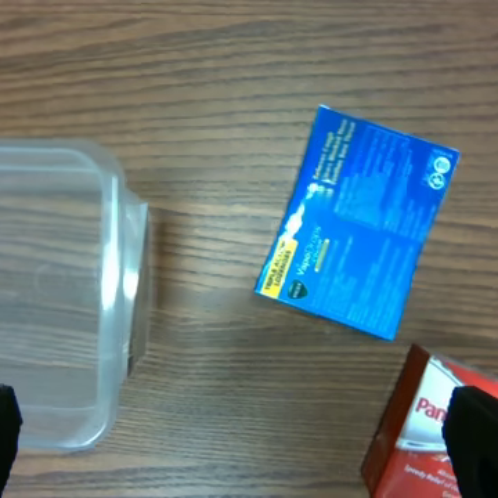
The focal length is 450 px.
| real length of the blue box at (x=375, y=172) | 11.0 centimeters. |
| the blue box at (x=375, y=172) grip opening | 7.6 centimeters. |
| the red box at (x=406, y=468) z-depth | 24.2 centimeters. |
